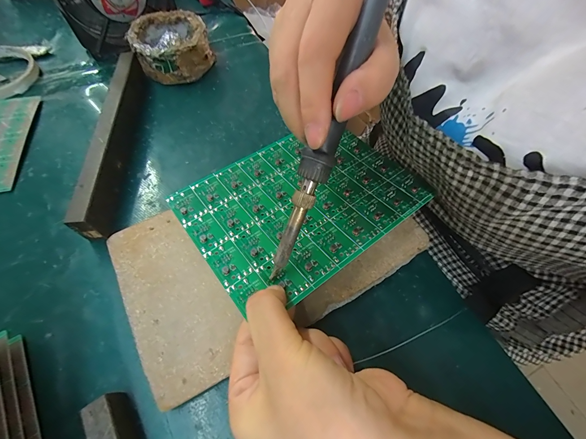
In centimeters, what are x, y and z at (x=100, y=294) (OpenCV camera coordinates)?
(-13.9, 5.4, 19.9)

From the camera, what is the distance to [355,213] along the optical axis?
201mm

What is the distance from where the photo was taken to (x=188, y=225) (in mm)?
196

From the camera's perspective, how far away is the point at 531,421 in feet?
0.540

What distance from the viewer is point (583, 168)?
12.3cm

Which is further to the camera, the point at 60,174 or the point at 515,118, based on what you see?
the point at 60,174

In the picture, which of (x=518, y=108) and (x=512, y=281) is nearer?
(x=518, y=108)

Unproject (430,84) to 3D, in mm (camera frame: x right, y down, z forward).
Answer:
(93, -92, 187)

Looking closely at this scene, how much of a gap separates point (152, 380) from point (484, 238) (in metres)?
0.231

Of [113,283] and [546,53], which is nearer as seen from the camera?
[546,53]

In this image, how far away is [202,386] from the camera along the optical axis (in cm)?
16.3

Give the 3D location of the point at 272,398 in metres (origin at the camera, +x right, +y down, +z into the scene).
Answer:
(-0.008, 0.073, 0.113)

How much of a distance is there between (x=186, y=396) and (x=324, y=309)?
97 mm

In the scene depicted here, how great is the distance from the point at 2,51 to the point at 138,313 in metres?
0.382

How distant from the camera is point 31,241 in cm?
21.8

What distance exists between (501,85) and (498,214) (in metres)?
0.073

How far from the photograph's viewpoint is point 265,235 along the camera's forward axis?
0.627 ft

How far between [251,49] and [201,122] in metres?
0.139

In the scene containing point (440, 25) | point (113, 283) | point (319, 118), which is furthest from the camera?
point (113, 283)

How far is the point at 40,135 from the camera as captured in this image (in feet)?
0.901

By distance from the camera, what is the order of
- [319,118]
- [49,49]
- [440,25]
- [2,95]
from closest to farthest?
[319,118]
[440,25]
[2,95]
[49,49]

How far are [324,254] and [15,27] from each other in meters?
0.524

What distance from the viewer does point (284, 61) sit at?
0.141 m
